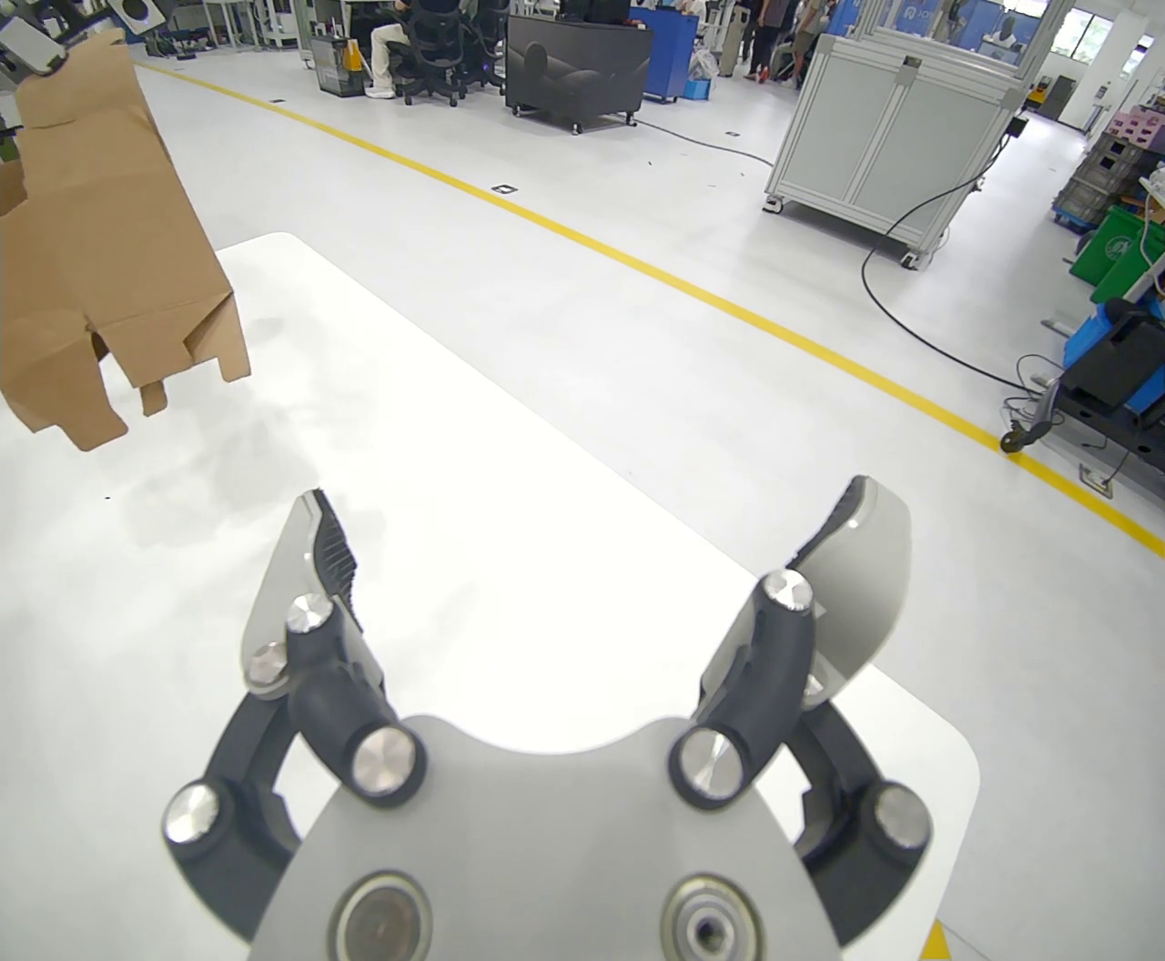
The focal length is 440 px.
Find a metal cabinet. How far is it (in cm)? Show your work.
Location: (883, 136)
Edges: (799, 97), (984, 171)
Size in pixels = sqrt((984 - 799)**2 + (171 - 97)**2) = 199 px
True size ~ 98.3 cm
Distance from the camera = focal length * true size / size in pixels = 440 * 98.3 / 199 = 217.3 cm
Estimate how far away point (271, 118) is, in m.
2.209
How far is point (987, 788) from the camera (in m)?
0.779
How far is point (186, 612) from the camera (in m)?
0.302
